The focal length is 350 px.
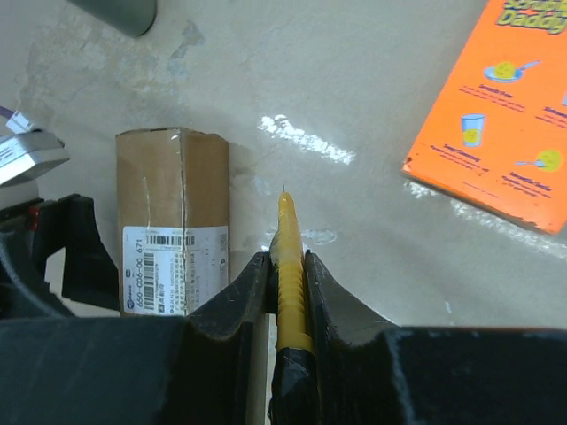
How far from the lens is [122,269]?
0.300 metres

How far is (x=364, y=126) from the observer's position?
294 millimetres

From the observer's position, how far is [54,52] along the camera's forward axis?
0.433 metres

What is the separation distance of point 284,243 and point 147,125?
0.306 metres

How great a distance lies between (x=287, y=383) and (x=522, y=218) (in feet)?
0.658

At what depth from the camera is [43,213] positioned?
0.280m

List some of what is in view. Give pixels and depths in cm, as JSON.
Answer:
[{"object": "orange box", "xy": [500, 115], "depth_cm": 21.9}, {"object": "yellow cutter", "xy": [287, 235], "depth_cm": 14.7}]

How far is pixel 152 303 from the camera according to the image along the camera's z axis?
0.951 ft

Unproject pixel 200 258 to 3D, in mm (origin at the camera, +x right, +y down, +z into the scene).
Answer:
(-76, 35, 293)

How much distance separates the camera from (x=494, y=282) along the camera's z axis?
0.856 ft

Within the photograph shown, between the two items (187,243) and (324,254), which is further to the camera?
(324,254)

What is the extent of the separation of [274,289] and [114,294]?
272 mm

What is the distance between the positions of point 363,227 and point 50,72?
0.438 m

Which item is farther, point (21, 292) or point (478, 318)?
point (478, 318)

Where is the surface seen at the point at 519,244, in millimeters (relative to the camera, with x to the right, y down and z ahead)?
(169, 20, 254)

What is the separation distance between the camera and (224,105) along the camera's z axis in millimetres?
343

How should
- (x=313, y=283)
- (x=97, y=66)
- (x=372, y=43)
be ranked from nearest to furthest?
(x=313, y=283), (x=372, y=43), (x=97, y=66)

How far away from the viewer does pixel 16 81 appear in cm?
46.2
